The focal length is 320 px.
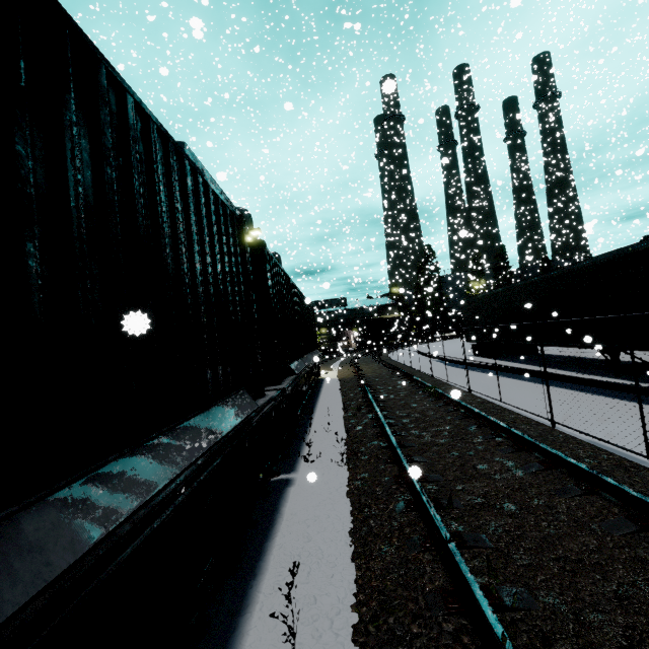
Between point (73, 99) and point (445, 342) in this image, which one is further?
point (445, 342)

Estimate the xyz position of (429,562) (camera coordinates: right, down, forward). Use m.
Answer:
(0.97, 2.21, 3.01)

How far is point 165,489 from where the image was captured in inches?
70.9

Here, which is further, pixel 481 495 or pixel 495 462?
pixel 495 462

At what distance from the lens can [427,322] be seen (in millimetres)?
54906

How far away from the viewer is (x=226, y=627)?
250 centimetres

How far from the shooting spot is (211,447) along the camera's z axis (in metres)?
2.45

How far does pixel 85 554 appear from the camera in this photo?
124 cm

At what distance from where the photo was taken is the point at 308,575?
3033mm

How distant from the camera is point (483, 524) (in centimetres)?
350

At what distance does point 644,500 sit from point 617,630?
1.63 m

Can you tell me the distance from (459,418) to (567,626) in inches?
211

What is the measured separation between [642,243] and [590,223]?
620cm

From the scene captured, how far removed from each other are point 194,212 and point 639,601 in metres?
4.86

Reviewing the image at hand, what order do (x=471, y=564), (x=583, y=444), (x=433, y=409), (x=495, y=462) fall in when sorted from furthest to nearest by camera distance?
1. (x=433, y=409)
2. (x=583, y=444)
3. (x=495, y=462)
4. (x=471, y=564)

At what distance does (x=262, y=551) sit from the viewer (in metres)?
3.40

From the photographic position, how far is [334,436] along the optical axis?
735 centimetres

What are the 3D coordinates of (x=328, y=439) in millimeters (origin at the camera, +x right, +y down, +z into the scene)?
(78, 2530, 7133)

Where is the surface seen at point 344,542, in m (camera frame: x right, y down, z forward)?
(0.22, 2.38, 3.56)

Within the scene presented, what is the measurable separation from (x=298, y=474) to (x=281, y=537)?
1.74 meters

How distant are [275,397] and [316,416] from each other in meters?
4.76

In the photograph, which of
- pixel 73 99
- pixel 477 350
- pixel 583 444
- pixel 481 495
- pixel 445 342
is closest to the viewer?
pixel 73 99

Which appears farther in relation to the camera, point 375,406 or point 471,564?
point 375,406
